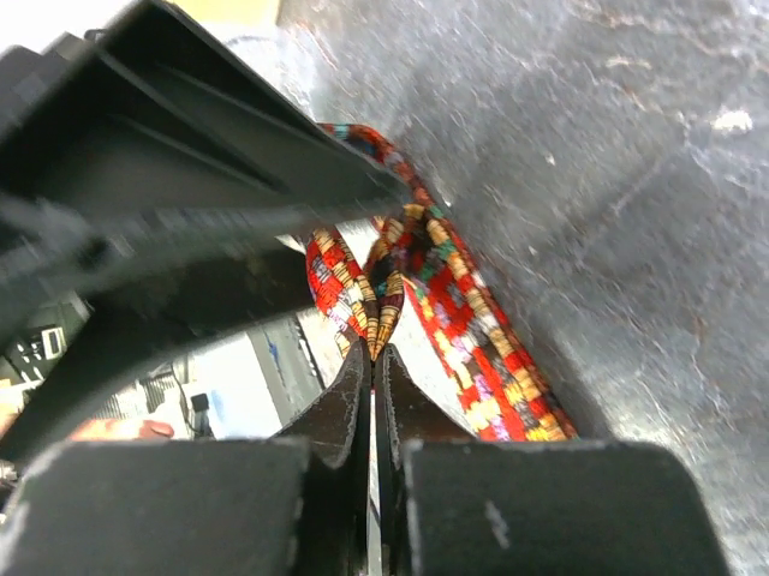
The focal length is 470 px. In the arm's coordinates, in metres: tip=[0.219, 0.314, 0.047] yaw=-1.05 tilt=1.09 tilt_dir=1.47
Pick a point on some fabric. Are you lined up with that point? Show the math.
Fabric: pixel (421, 263)
Going straight down, the gripper lands at: (438, 336)
Gap right in the image: about -0.012 m
Gap up in the image: about 0.024 m
Image right, in the arm's axes = (cos(yaw), sin(yaw)) = (cos(-1.05), sin(-1.05)) = (0.498, -0.867)
Image up, in the arm's axes = (-sin(yaw), cos(yaw)) = (0.867, 0.498)
Move = gap right * image right + gap up * image up = -0.012 * (0.498, -0.867) + 0.024 * (0.867, 0.498) = (0.015, 0.022) m
New position = tip + move = (0.219, 0.314) + (0.015, 0.022) = (0.234, 0.336) m
Distance to move = sqrt(0.015^2 + 0.022^2) = 0.027 m
Lined up (within 0.02 m)? 0.027 >= 0.02, so no
